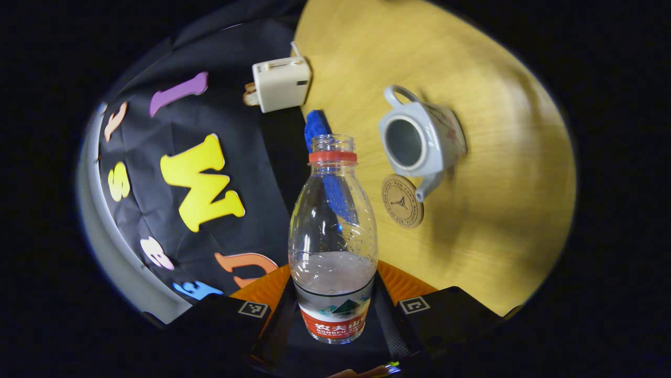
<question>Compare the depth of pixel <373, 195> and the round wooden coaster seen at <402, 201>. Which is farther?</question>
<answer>Measured from the camera, the farther of pixel <373, 195> and the round wooden coaster seen at <402, 201> is pixel <373, 195>.</answer>
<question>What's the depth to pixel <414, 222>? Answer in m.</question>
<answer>The distance from the camera to pixel <414, 222> is 0.24 meters.</answer>
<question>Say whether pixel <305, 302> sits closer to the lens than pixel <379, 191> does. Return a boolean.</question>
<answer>true</answer>
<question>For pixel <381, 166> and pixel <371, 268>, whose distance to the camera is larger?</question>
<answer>Between pixel <381, 166> and pixel <371, 268>, the object deeper in the scene is pixel <381, 166>.</answer>
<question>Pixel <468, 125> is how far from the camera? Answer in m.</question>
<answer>The estimated depth of pixel <468, 125> from the camera is 0.11 meters.</answer>
